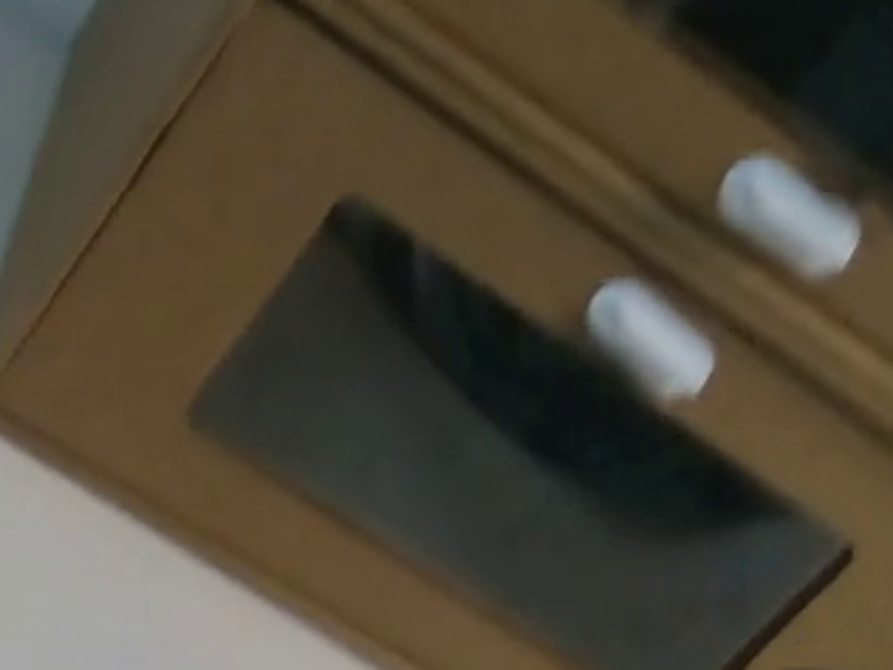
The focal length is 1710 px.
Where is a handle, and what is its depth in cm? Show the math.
Pixel: (637, 326)
Edges: (596, 292), (704, 389)
Apparent span = √((704 - 596)² + (389 - 292)²) = 145 px
True span ≈ 3.5 cm
Depth = focal length · true span / apparent span = 1710 · 3.5 / 145 = 41.3 cm
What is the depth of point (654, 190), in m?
0.40
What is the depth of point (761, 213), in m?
0.39
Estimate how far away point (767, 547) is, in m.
0.43
